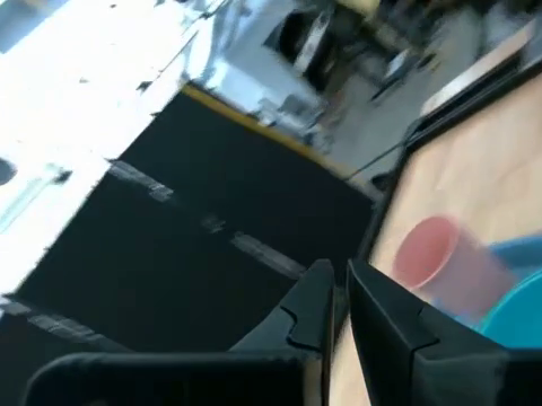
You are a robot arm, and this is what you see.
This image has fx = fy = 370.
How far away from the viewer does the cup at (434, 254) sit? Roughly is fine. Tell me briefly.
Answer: Roughly 0.3 meters from the viewpoint.
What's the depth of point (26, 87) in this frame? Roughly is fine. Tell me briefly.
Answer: 4.1 meters from the camera.
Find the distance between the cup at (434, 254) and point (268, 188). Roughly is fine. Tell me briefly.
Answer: The distance is about 2.0 meters.
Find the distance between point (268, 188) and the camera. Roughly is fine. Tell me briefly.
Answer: The camera is 2.3 meters from point (268, 188).
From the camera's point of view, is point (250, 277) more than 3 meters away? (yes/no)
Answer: No
